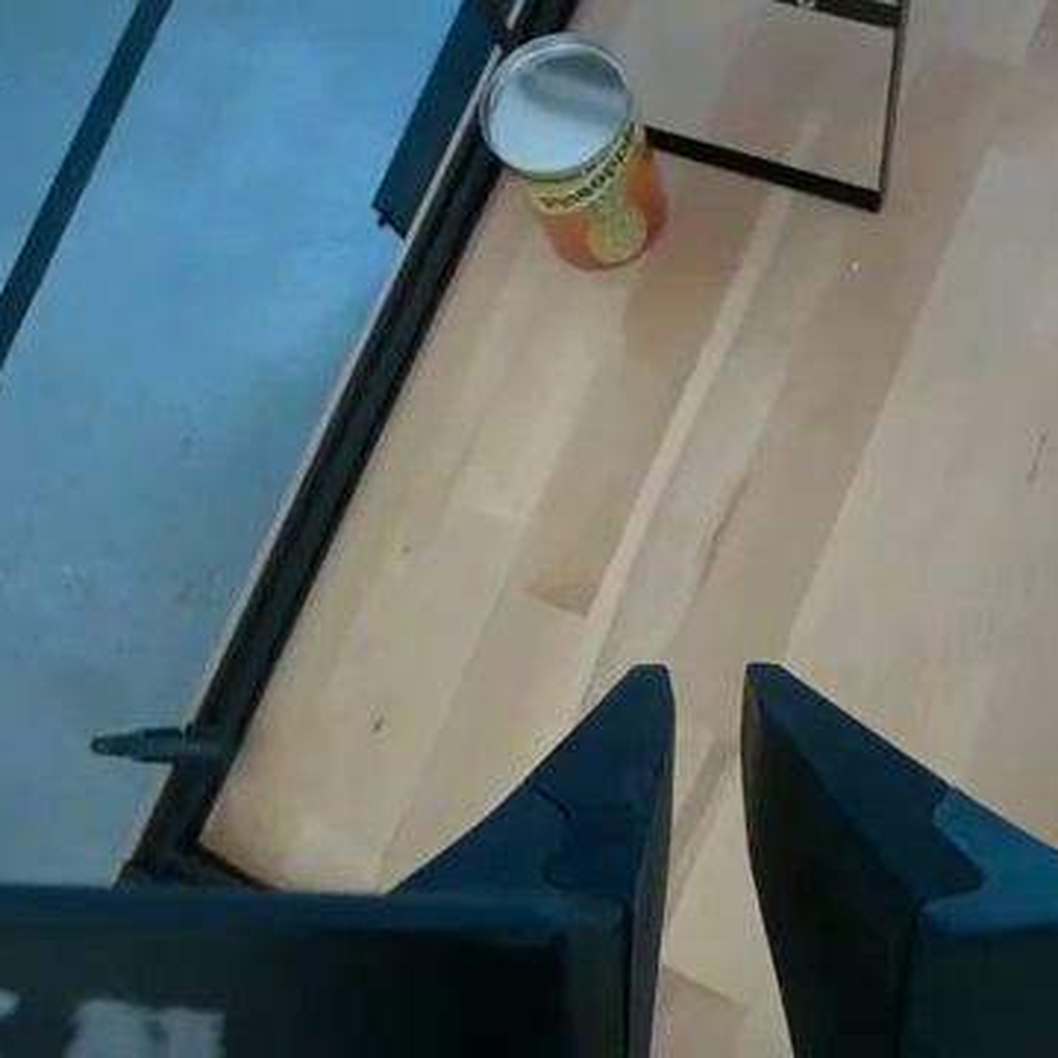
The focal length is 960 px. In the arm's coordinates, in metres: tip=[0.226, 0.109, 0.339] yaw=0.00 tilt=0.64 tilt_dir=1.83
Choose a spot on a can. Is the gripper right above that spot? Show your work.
Can: pixel (565, 136)
Going straight down, the gripper lands at: (782, 775)
Offset right in the picture ≈ -0.076 m
Offset up in the picture ≈ 0.269 m
Picture right, in the arm's axes = (cos(yaw), sin(yaw)) = (cos(0.00), sin(0.00)) = (1.000, 0.000)
Picture up, in the arm's axes = (-sin(yaw), cos(yaw)) = (0.000, 1.000)
Move = offset right × picture right + offset up × picture up = -0.076 × (1.000, 0.000) + 0.269 × (0.000, 1.000) = (-0.076, 0.269) m
New position = tip + move = (0.226, 0.109) + (-0.076, 0.269) = (0.150, 0.378) m
Length of the move = √((-0.076)² + 0.269²) = 0.280 m
Lined up (within 0.02 m)? 0.280 ≥ 0.02, so no
